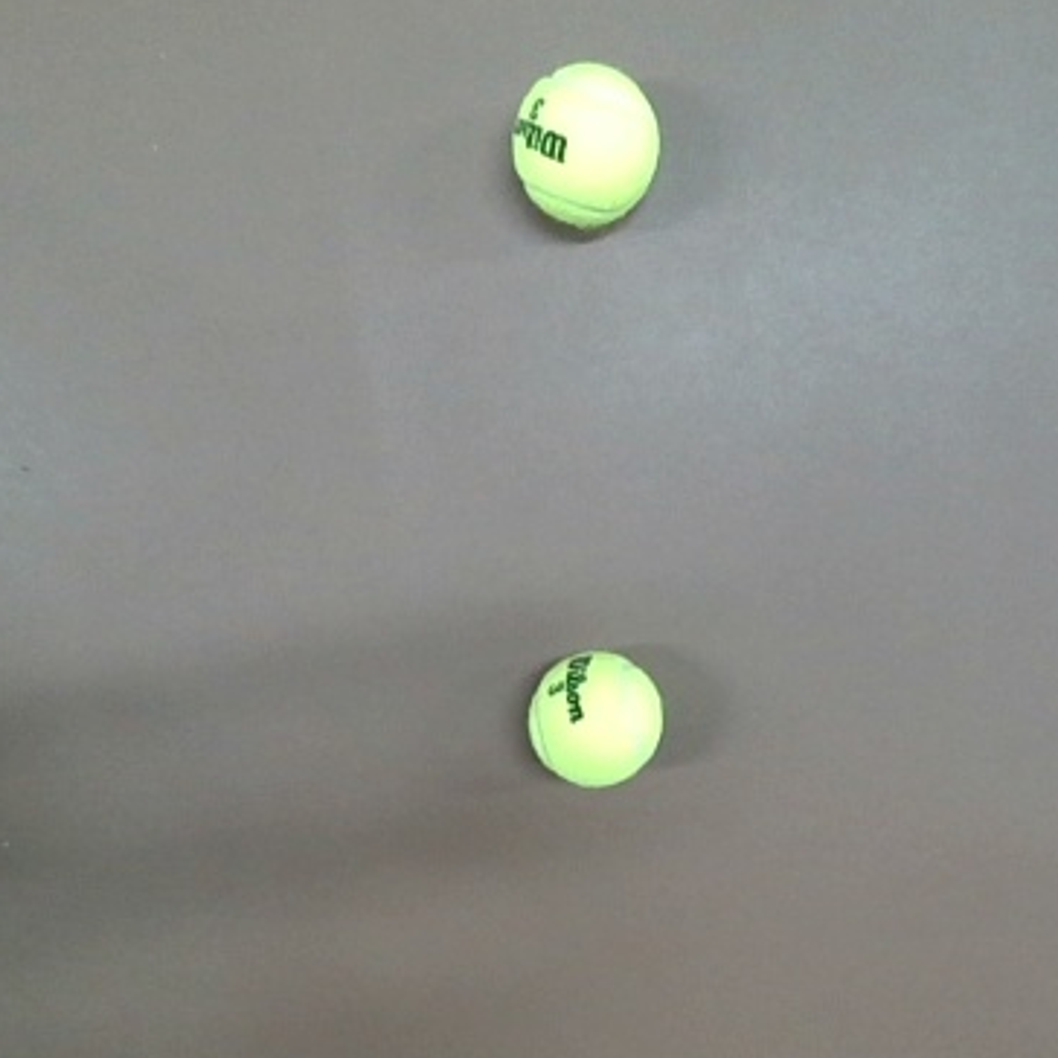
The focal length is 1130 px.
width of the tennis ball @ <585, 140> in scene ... 66 millimetres
